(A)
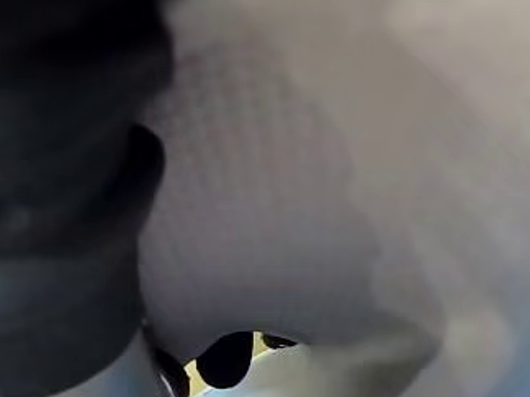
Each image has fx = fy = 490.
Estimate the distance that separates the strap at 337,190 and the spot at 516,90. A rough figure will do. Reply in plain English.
Straight-line distance, the strap at 337,190 to the spot at 516,90: 3 centimetres.

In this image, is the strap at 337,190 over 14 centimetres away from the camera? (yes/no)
no

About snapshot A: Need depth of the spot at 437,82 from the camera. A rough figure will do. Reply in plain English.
Seen from the camera, the spot at 437,82 lies at a depth of 7 centimetres.

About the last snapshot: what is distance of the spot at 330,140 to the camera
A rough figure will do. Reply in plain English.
The depth at the spot at 330,140 is 7 centimetres.

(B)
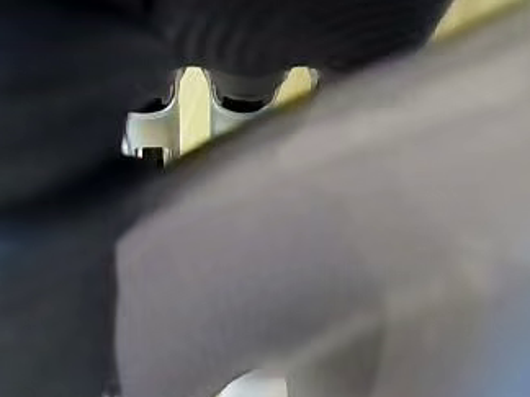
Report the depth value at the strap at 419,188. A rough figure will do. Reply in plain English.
The range from the camera to the strap at 419,188 is 10 centimetres.

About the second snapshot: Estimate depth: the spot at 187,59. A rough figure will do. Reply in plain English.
Looking through the camera, the spot at 187,59 is about 7 centimetres away.

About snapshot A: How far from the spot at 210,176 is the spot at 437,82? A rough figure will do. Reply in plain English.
In the real scene, the spot at 437,82 and the spot at 210,176 are separated by 3 centimetres, point to point.

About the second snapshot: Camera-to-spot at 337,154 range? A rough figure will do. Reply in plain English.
The range from the camera to the spot at 337,154 is 9 centimetres.

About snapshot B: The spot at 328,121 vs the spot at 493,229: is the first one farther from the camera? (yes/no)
no

